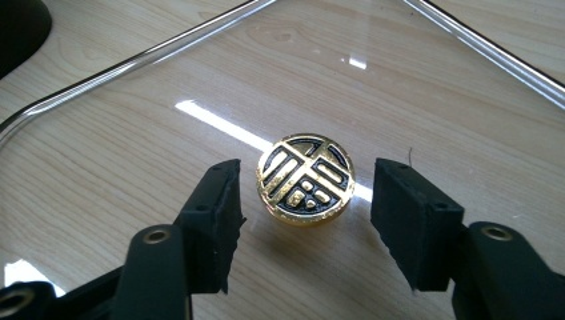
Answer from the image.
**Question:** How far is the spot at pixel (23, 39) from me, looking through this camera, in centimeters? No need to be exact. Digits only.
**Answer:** 17

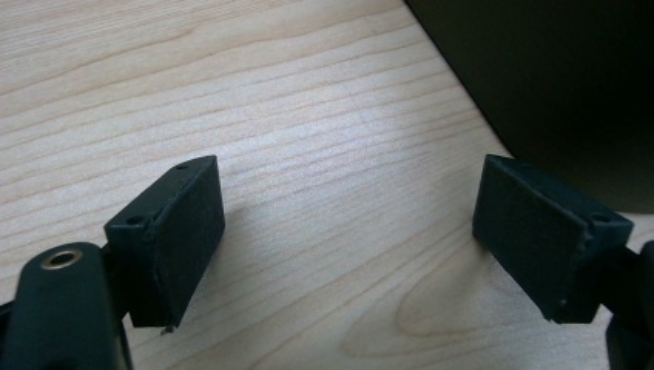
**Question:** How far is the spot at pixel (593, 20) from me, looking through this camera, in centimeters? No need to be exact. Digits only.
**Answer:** 7

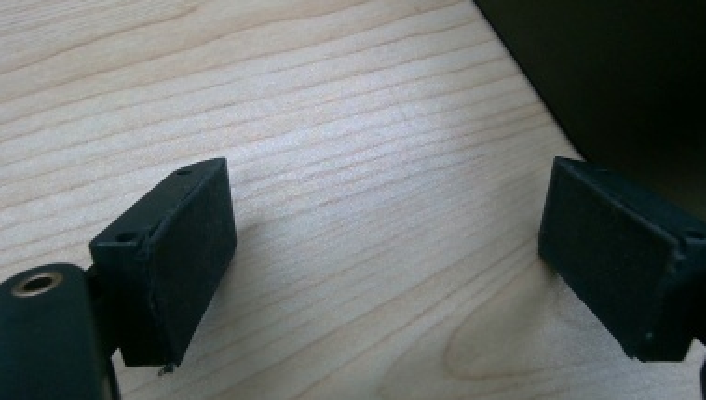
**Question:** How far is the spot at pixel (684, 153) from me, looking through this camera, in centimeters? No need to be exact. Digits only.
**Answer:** 9

